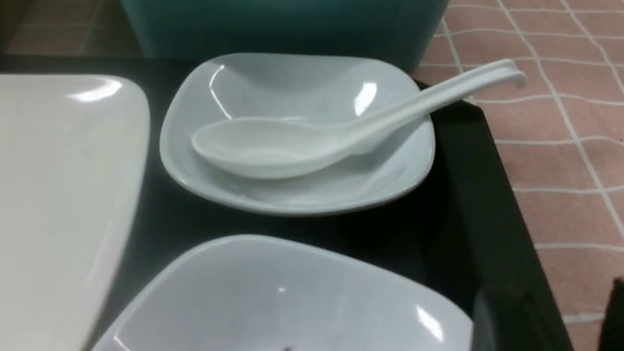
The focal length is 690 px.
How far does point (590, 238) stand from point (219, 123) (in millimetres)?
190

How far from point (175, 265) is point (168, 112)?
0.320 ft

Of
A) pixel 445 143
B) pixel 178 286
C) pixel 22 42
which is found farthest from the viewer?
pixel 22 42

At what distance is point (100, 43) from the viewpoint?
1.419 feet

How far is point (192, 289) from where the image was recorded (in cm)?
25.9

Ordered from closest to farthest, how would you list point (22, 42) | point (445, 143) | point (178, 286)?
point (178, 286) → point (445, 143) → point (22, 42)

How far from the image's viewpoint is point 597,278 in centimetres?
30.7

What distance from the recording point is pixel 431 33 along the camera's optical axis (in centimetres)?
40.3

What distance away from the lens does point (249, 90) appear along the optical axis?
0.370 m

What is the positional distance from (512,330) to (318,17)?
0.306m

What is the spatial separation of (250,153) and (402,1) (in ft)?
0.391

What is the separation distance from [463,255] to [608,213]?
0.337 feet

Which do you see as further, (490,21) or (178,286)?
(490,21)

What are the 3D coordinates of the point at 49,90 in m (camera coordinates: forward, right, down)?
(0.364, -0.138, -0.045)

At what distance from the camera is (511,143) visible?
0.379 m

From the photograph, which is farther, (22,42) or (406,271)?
(22,42)

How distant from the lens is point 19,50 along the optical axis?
0.426m

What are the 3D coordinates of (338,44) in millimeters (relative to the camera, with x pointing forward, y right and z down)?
(400, 16, -77)

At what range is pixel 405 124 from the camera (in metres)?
0.346

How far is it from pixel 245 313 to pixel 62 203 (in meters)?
0.107

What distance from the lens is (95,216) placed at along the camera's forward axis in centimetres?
30.5

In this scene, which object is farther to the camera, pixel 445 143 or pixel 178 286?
pixel 445 143

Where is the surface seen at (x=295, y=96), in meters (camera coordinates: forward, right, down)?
(0.376, -0.009, -0.044)
